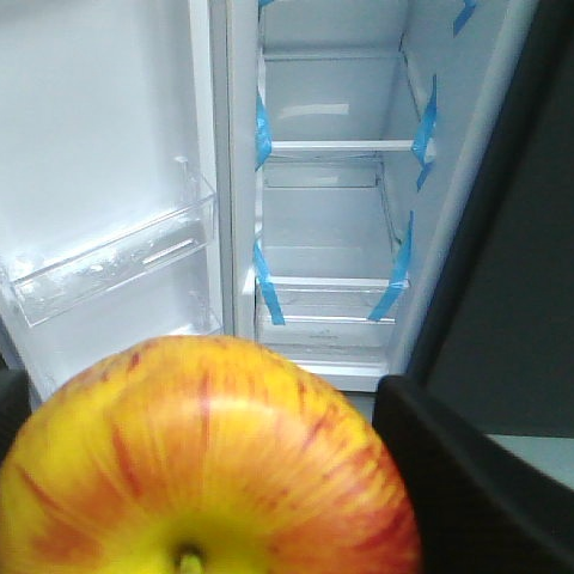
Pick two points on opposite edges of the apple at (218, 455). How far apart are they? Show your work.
Real size ≈ 6.0 cm
Opposite edges: (7, 455), (389, 455)
Apparent size = 389 - 7 = 382 px
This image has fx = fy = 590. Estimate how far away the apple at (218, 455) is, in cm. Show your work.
Distance from the camera = focal length · real size / apparent size = 590 · 6.0 / 382 = 9.3 cm
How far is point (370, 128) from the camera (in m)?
1.342
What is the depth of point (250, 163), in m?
0.945
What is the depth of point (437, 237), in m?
0.983
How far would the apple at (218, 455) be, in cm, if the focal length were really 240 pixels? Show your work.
Distance from the camera = focal length · real size / apparent size = 240 · 6.0 / 382 = 3.8 cm
